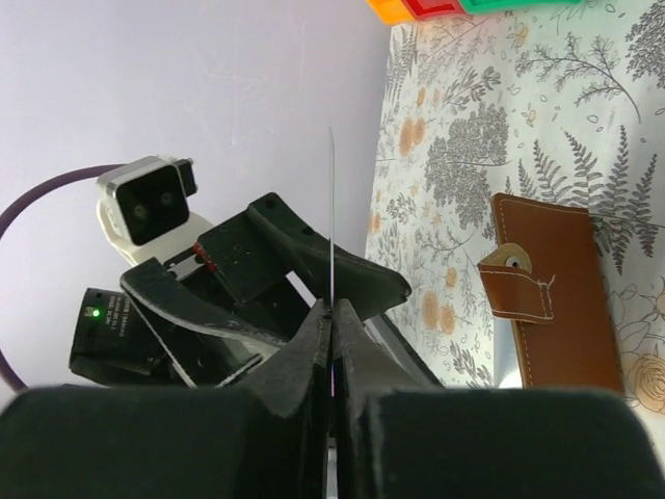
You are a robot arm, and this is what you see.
Of the spot at pixel (196, 155) and the spot at pixel (115, 336), the camera is closer to the spot at pixel (115, 336).
The actual distance between the spot at pixel (115, 336) and the spot at pixel (29, 292) is close to 53.0 cm.
The picture puts the spot at pixel (29, 292) at a depth of 70.5 cm.
In camera coordinates, the spot at pixel (123, 236) has a depth of 27.3 cm.
